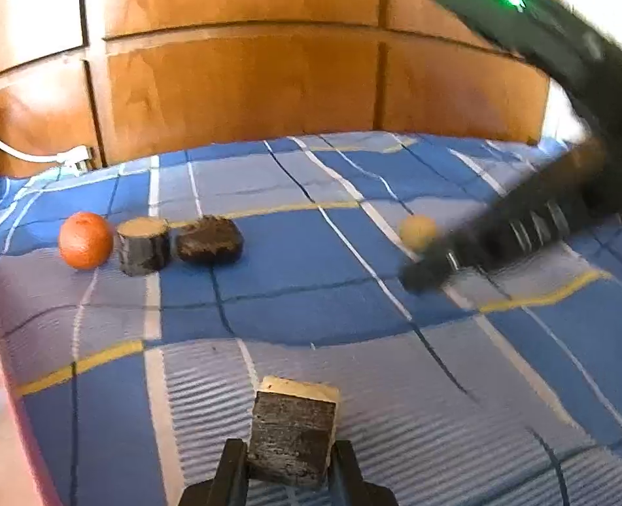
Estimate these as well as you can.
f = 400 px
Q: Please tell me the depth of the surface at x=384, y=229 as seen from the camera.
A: The estimated depth of the surface at x=384, y=229 from the camera is 304 mm.
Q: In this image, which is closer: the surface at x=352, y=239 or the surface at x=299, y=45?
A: Of the surface at x=352, y=239 and the surface at x=299, y=45, the camera is closer to the surface at x=352, y=239.
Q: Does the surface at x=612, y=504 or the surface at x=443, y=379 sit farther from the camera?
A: Comparing the surface at x=612, y=504 with the surface at x=443, y=379, the object at greater depth is the surface at x=443, y=379.
